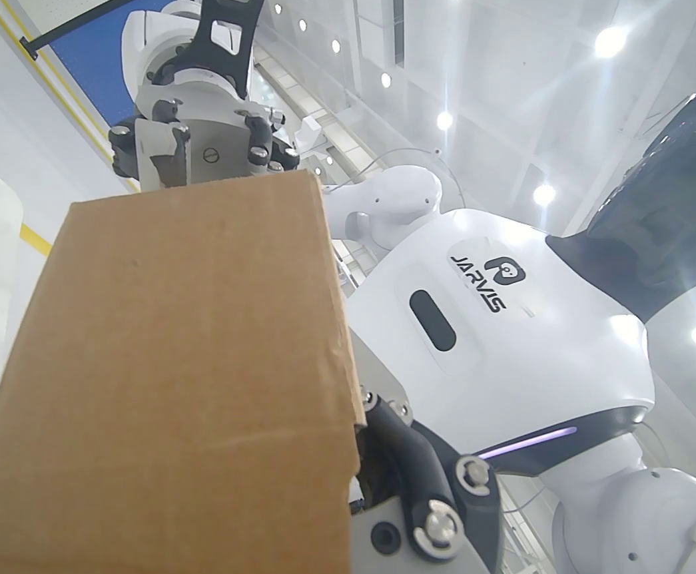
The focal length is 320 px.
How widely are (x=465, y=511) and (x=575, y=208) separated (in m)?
5.25

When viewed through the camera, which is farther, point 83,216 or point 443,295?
point 443,295

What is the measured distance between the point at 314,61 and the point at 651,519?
7.64 meters

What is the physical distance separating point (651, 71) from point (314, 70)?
5286 millimetres

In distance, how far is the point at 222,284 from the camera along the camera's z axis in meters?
0.07

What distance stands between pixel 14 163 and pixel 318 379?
227.4cm

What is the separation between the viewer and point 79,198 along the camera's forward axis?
6.242 feet

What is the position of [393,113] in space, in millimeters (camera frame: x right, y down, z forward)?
(767, -2953, 5671)

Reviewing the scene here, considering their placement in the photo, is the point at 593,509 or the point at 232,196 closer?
the point at 232,196

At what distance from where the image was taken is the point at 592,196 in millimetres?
4095

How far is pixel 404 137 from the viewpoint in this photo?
5.71 meters

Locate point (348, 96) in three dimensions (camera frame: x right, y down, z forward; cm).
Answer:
(0.9, -354.2, 614.8)

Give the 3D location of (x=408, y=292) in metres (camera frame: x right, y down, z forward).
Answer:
(0.063, 0.006, 0.342)

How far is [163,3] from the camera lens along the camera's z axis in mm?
2075

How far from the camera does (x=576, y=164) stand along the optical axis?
4.11 meters

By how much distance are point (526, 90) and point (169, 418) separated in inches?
205.01

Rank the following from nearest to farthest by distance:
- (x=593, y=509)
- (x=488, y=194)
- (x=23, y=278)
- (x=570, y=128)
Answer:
(x=593, y=509) < (x=23, y=278) < (x=570, y=128) < (x=488, y=194)

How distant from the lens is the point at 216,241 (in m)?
0.08

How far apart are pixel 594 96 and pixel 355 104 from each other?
3830 mm

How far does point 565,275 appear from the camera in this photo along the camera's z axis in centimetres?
31.0

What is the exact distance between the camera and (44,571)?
1.40 inches

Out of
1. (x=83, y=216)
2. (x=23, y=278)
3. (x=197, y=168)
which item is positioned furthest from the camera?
(x=23, y=278)
